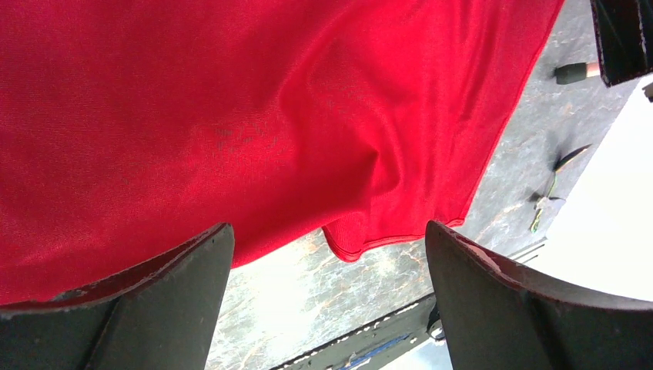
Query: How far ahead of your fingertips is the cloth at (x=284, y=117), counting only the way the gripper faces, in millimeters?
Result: 64 mm
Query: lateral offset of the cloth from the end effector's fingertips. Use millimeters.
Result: left by 23 mm
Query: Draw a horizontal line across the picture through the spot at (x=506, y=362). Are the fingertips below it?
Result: no
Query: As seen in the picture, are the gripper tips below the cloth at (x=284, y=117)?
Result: yes
